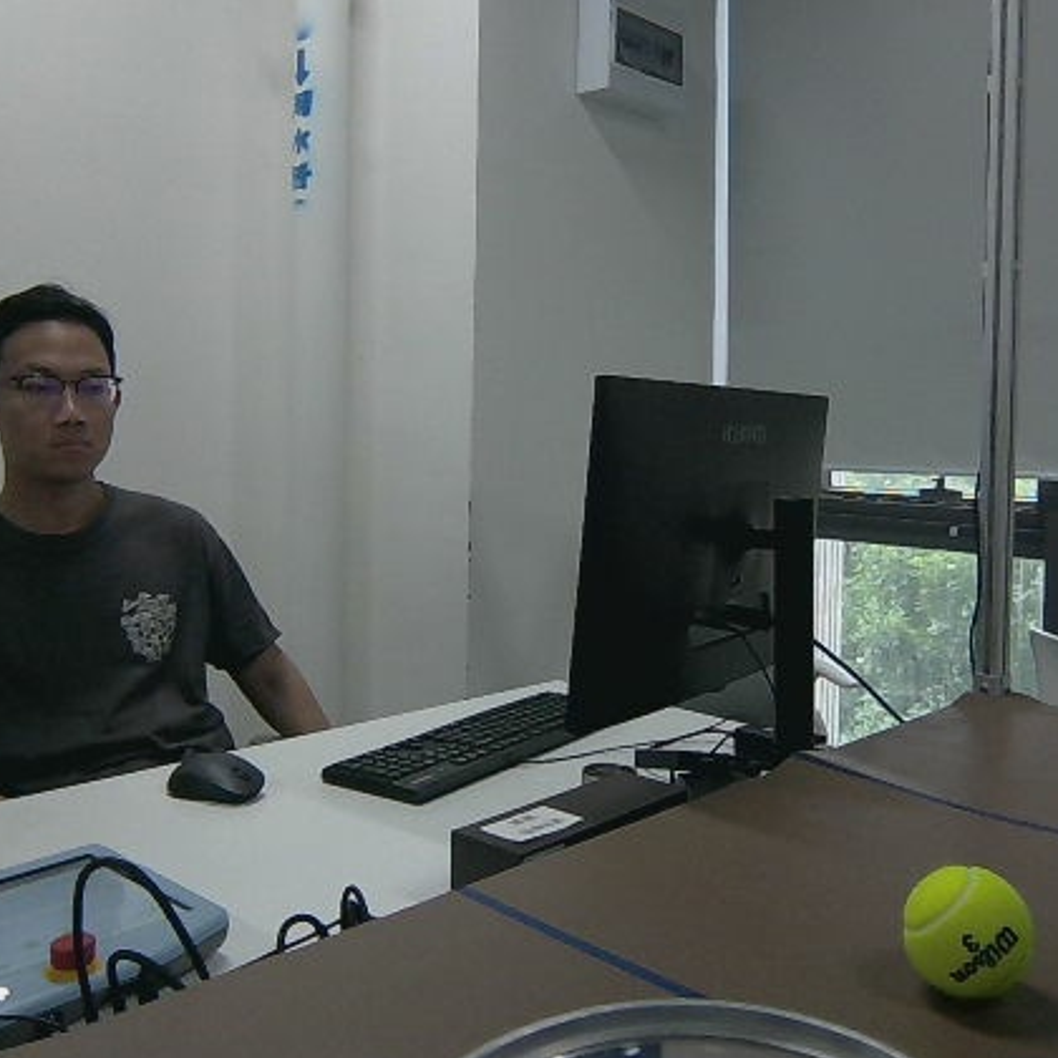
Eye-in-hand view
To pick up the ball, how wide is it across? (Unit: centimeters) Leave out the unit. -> 6.6
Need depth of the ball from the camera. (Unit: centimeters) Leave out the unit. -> 61.6
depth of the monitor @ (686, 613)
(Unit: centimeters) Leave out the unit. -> 115.6
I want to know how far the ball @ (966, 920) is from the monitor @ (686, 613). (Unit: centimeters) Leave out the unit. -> 55.9
